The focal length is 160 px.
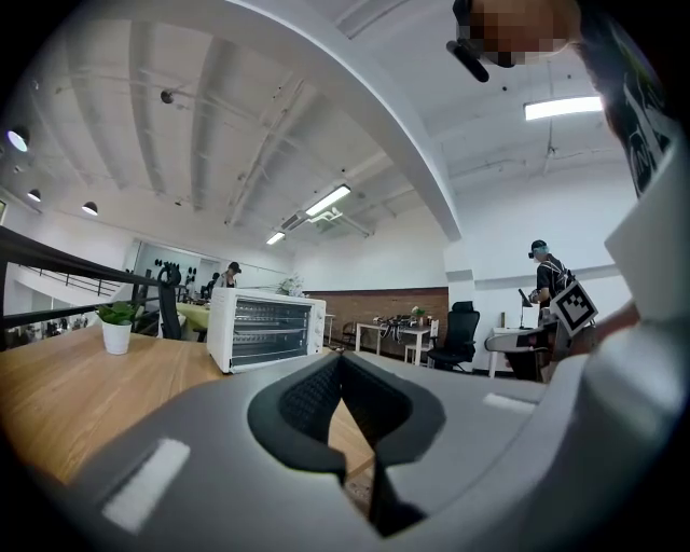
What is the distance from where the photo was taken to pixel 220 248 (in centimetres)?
489.3

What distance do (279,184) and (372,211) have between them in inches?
89.05

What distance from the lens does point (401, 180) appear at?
106.10 inches

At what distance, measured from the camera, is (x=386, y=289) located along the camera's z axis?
3456 millimetres

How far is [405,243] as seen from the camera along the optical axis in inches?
130.65

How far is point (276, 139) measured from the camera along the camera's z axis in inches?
82.25

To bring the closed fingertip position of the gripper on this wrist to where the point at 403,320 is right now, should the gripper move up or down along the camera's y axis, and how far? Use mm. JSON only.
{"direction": "down", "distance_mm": 700}

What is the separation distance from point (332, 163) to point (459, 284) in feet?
10.090

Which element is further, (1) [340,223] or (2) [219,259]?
(2) [219,259]

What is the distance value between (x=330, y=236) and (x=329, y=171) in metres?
2.413

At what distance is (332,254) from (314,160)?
115.18 inches

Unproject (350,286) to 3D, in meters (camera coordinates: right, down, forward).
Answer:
(0.292, 0.371, 4.221)

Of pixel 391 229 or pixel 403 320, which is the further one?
pixel 391 229

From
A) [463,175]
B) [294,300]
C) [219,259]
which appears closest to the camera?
[294,300]

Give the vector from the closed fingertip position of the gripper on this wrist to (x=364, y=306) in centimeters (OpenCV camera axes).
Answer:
(59.0, 77.2, 367.1)

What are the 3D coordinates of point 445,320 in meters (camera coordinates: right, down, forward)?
(1.836, 0.845, 2.461)

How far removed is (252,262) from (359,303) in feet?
13.518

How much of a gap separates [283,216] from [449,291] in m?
4.626

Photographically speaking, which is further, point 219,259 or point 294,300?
point 219,259

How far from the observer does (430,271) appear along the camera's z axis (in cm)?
284.1

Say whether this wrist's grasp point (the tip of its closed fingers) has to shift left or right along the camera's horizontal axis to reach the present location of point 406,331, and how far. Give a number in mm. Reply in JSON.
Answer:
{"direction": "right", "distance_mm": 947}

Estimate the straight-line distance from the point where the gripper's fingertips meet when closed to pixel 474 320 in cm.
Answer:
263.9

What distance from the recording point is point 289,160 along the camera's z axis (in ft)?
8.723

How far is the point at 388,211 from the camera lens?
341.7 centimetres

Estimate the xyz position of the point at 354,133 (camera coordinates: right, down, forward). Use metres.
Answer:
(0.224, -2.148, 2.053)

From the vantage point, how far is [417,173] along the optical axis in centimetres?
122.0

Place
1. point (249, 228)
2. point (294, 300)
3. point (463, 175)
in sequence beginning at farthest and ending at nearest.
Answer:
point (249, 228), point (463, 175), point (294, 300)
